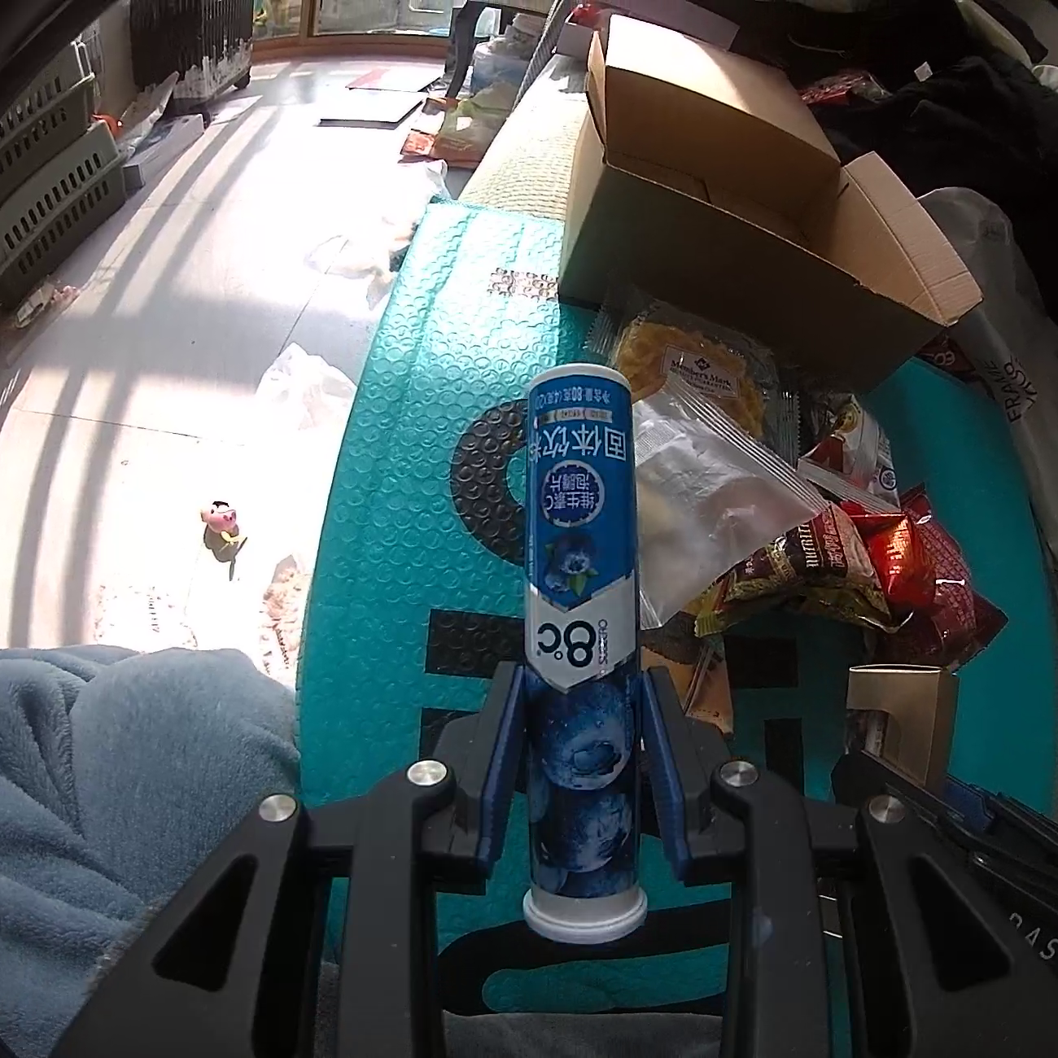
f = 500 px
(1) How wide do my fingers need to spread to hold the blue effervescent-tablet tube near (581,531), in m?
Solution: ~0.026 metres
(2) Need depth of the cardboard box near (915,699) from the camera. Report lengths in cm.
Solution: ~13.2 centimetres
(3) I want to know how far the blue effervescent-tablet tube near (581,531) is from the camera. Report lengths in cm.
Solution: ~11.1 centimetres
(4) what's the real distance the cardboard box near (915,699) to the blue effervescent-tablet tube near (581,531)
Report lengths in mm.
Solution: ~125 millimetres
